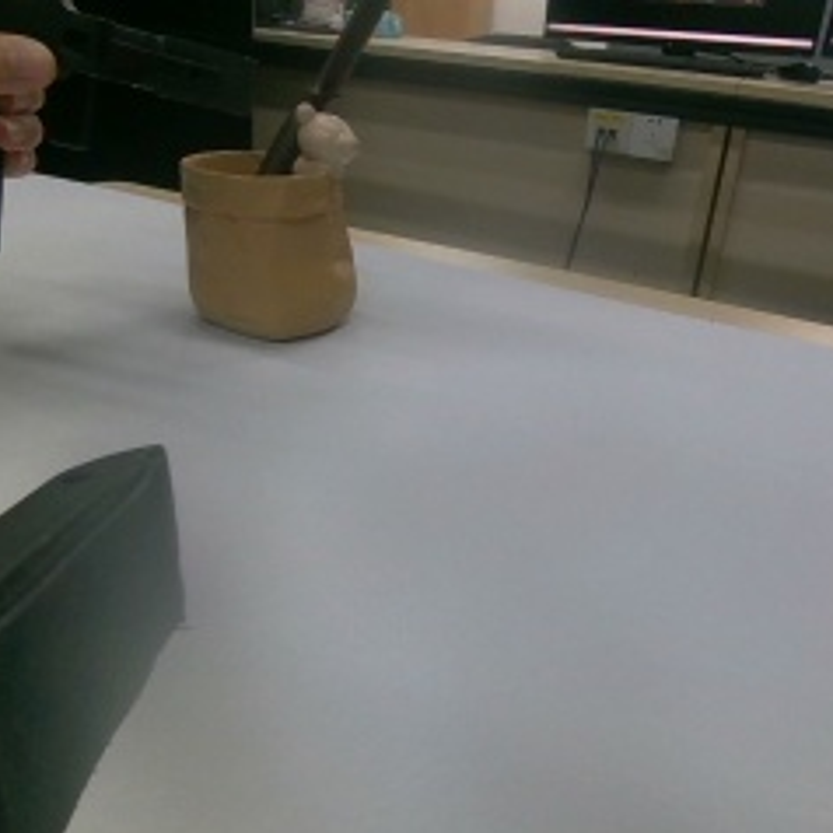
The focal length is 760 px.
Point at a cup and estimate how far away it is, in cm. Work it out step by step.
Position in the image: (271, 260)
Edge pixels: (264, 175), (277, 336)
Span in the image = √((277 - 264)² + (336 - 175)²) = 162 px
Actual span ≈ 7.4 cm
Depth = focal length × actual span / span in the image = 760 × 7.4 / 162 = 34.7 cm
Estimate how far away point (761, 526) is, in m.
0.263
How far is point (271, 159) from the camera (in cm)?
37.0
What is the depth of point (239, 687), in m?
0.189
